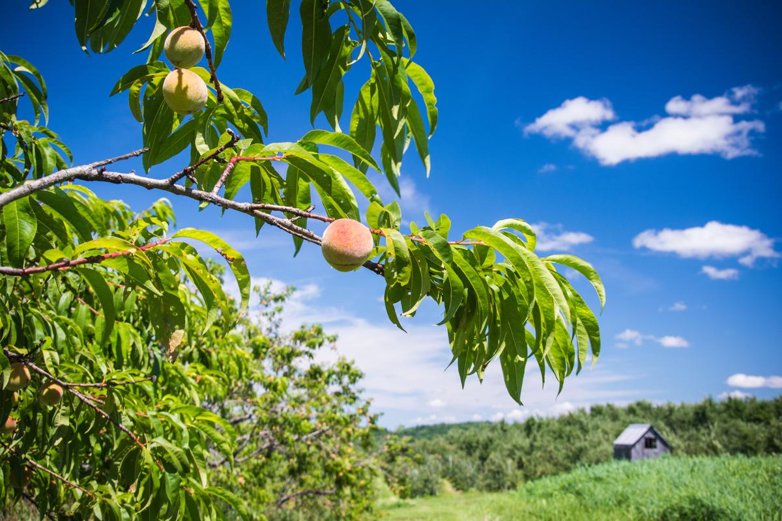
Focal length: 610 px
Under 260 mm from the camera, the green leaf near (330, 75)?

no

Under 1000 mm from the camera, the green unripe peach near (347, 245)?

yes

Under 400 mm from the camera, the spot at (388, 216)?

no

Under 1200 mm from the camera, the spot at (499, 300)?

yes

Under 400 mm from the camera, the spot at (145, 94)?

no

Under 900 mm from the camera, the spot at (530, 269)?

yes

